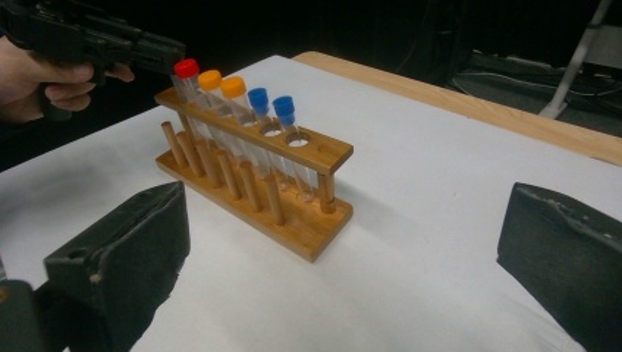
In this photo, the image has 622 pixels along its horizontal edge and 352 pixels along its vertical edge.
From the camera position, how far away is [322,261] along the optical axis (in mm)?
278

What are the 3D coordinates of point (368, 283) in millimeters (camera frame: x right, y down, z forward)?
(48, 88, 260)

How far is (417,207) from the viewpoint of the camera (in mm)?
317

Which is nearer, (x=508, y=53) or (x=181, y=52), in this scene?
(x=181, y=52)

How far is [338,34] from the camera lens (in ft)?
5.184

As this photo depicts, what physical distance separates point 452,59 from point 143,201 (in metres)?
1.792

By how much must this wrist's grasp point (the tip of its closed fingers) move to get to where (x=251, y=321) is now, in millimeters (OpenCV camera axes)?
(-54, 103, 131)

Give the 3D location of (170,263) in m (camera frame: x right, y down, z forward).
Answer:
(-0.034, 0.021, 0.078)

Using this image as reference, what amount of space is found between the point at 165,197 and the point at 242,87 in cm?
21.3

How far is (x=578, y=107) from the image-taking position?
1505mm

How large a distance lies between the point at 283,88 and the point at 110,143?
273 millimetres

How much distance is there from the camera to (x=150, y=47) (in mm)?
293

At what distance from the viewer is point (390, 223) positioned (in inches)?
11.97

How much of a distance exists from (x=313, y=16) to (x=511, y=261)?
1561 millimetres

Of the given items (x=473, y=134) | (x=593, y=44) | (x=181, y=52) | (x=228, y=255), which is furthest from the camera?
(x=593, y=44)

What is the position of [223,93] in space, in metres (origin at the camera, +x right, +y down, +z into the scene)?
(-0.074, -0.072, 0.275)

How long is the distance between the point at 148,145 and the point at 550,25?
83.96 inches

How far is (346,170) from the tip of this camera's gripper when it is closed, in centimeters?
25.7

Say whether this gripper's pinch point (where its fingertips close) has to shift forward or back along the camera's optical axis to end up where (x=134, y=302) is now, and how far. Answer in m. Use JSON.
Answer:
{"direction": "back", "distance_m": 0.048}

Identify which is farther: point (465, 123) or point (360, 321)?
point (465, 123)

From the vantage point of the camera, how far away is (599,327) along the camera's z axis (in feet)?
0.204

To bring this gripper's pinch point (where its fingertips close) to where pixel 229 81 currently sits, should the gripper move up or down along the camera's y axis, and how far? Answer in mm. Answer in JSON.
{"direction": "up", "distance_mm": 91}

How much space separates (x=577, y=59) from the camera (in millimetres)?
1311

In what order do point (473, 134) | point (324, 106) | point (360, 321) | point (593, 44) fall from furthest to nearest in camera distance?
1. point (593, 44)
2. point (324, 106)
3. point (473, 134)
4. point (360, 321)

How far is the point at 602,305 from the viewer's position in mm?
61

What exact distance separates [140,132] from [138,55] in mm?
200
